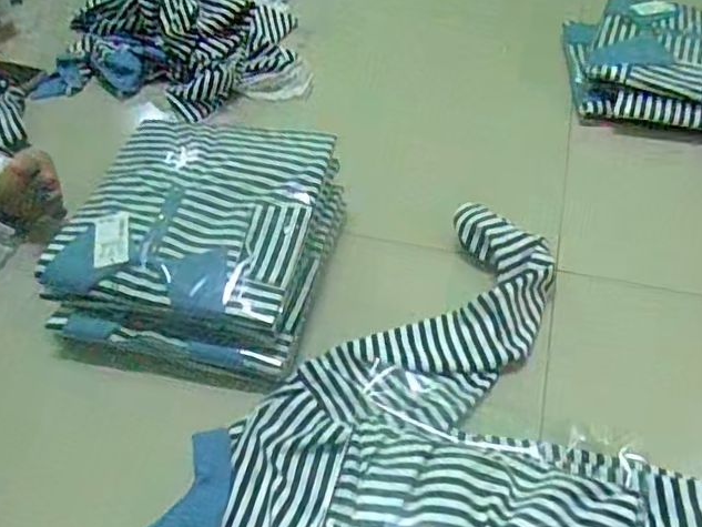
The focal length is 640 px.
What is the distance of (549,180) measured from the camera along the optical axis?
0.887 metres

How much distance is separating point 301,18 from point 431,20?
242mm

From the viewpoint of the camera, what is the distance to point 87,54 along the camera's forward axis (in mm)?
1088

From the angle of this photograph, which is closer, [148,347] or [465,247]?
[148,347]

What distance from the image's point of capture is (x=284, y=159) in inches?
29.91

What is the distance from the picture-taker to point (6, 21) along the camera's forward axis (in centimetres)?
119.7

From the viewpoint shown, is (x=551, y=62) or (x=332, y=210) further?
(x=551, y=62)

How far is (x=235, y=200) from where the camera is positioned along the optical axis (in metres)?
0.725

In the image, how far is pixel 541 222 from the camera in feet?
2.687

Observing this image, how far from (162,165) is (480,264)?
1.287ft

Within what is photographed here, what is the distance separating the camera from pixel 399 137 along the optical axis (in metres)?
1.003

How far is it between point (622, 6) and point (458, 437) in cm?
78.1

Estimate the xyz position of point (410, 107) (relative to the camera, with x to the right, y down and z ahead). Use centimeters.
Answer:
(9.8, -25.6, 104.4)

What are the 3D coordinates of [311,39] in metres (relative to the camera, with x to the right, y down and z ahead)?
(-0.071, -0.396, 1.130)

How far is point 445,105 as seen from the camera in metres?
1.047

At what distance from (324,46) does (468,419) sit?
74.2cm

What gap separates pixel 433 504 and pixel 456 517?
0.022 metres

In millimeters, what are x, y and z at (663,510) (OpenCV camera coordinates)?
(273, 216, 561)

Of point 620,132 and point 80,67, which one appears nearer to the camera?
point 620,132

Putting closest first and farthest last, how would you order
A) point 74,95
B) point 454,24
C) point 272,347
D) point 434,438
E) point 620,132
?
point 434,438, point 272,347, point 620,132, point 74,95, point 454,24

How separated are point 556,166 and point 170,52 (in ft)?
2.063

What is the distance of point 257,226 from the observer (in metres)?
0.699

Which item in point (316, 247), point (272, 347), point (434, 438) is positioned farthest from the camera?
point (316, 247)
